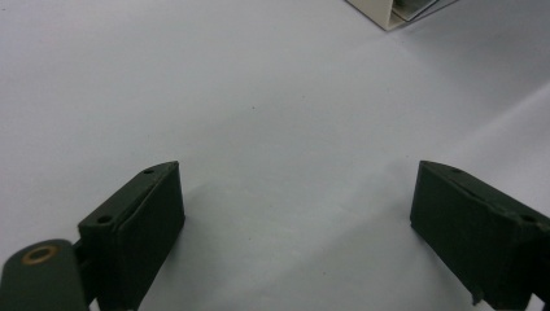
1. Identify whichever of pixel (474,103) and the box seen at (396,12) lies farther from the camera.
The box seen at (396,12).
